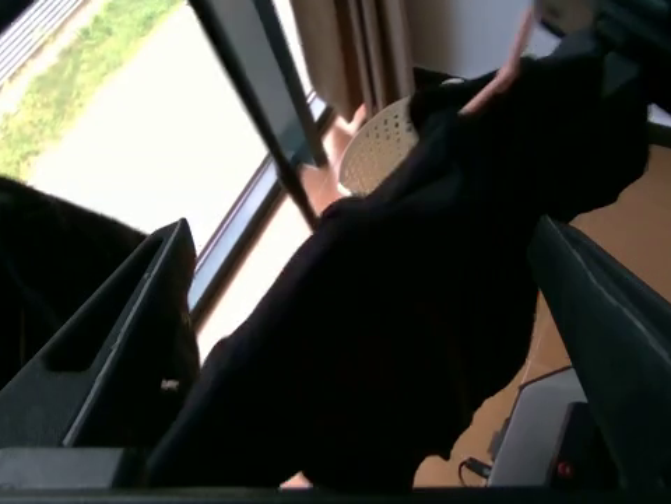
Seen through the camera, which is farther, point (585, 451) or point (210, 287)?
point (210, 287)

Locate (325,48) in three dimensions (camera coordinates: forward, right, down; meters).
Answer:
(1.362, -0.031, -0.613)

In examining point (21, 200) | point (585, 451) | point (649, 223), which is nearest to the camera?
point (21, 200)

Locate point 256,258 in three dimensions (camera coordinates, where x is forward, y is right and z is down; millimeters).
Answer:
(1563, -271, 20)

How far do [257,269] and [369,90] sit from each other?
0.711 metres

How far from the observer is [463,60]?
4.700ft

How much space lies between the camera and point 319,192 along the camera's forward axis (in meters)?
1.632

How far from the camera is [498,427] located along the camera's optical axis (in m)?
1.142

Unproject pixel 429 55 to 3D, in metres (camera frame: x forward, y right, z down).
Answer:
(1.475, 0.307, -0.641)

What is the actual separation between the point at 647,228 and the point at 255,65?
120.6cm

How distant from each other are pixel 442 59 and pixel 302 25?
0.470 meters

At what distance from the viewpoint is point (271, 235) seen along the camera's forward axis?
1590 millimetres

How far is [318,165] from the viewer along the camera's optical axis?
1.671 meters

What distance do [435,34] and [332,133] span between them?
533 millimetres

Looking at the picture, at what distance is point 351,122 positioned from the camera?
5.542 ft

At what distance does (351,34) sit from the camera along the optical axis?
1346 mm

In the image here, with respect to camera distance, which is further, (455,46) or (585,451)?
(455,46)

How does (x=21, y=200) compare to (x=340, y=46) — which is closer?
(x=21, y=200)

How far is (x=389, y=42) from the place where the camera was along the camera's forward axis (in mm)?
1371

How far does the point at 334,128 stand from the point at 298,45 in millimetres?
402

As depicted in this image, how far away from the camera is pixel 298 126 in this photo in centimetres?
148.9

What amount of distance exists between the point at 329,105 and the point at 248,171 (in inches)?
15.17

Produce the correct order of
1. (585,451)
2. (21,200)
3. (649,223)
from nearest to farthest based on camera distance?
1. (21,200)
2. (585,451)
3. (649,223)
